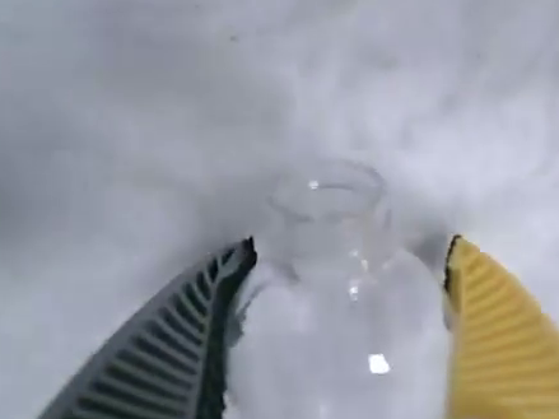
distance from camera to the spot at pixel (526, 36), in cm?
11.5 centimetres

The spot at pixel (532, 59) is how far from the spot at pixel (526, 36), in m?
0.005 metres

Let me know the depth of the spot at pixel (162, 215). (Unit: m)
0.131 metres

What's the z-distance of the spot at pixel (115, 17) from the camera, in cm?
11.6 centimetres

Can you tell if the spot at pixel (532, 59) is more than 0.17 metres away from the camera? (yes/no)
No

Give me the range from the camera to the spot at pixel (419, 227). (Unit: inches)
5.2 inches

